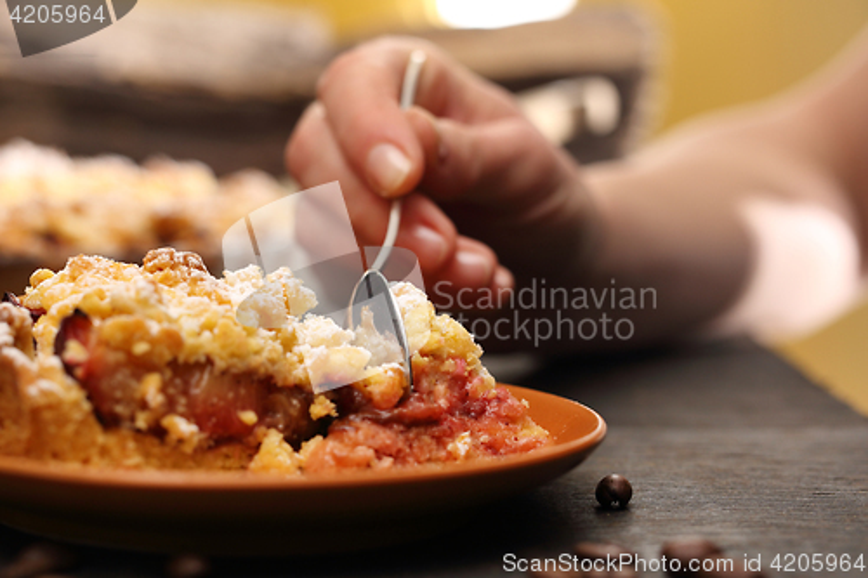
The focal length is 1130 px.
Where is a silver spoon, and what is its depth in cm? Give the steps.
Pixel: (375, 276)
Opposite edges: (410, 387), (414, 51)
Apparent size = sqrt((414 - 410)^2 + (387 - 51)^2) = 336 px
Real size: about 11.5 cm
Distance from the camera = focal length * real size / apparent size = 1130 * 11.5 / 336 = 38.7 cm
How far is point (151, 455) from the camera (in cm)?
32.8
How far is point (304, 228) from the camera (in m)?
0.516
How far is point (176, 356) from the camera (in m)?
0.329
